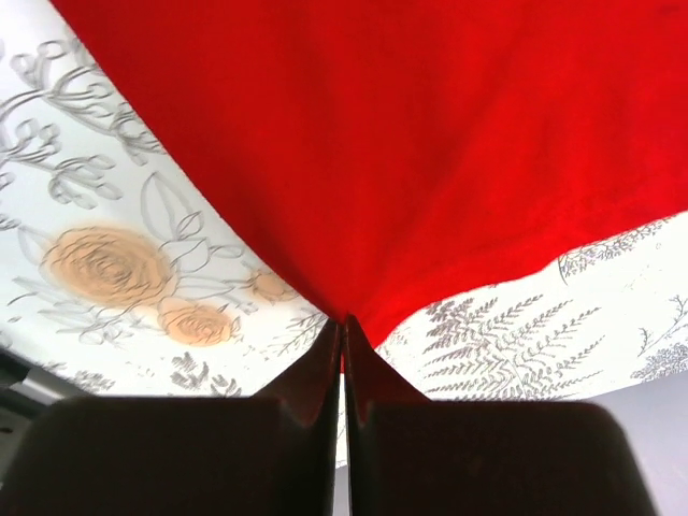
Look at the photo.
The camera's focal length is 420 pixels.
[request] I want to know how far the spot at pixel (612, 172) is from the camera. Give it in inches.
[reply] 5.5 in
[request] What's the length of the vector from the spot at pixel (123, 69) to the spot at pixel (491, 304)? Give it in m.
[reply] 0.160 m
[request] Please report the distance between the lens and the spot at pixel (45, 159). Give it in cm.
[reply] 11.1 cm
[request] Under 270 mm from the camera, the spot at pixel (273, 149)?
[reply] yep
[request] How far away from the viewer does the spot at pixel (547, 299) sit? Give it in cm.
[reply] 18.9 cm
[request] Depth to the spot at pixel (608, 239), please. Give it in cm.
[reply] 16.5 cm
